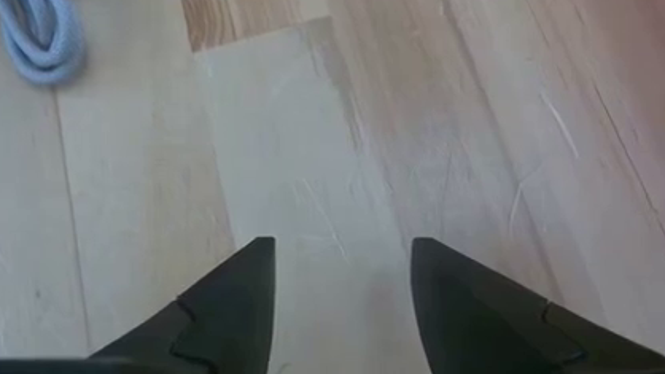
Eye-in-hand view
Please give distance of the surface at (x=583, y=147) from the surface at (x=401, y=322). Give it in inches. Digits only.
3
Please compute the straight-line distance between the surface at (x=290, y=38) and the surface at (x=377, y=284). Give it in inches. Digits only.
3
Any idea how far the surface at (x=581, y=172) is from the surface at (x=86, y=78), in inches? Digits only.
6
